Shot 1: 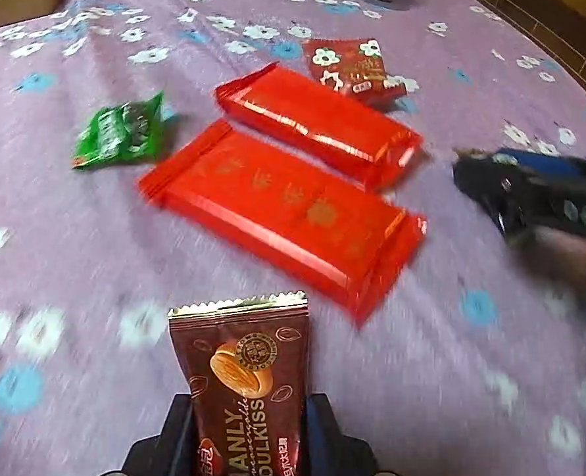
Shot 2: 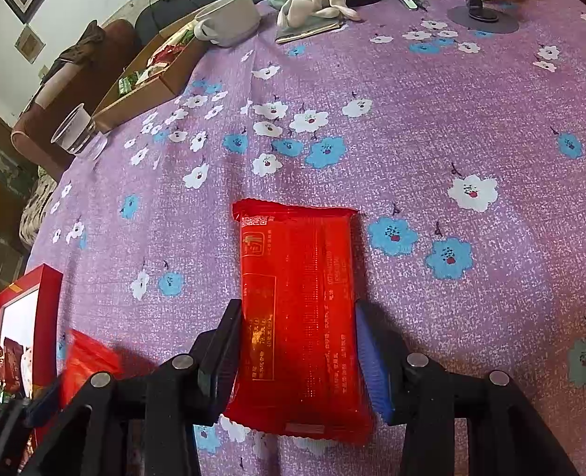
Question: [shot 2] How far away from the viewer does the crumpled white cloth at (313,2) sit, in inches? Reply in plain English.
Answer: It's 9.6in away.

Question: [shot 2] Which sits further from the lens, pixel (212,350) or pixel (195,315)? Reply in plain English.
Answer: Pixel (195,315) is farther.

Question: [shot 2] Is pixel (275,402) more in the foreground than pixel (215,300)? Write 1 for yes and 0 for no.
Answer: 1

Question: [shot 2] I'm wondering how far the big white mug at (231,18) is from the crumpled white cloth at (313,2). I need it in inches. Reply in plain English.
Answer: About 4.6in, straight-line.

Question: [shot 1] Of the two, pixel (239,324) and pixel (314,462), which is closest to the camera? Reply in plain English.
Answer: Pixel (314,462) is closer.

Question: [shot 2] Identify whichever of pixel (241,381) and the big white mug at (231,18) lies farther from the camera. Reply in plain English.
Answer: The big white mug at (231,18) is further.

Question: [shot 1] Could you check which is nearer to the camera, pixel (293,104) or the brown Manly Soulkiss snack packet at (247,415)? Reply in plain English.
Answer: The brown Manly Soulkiss snack packet at (247,415) sits closer.

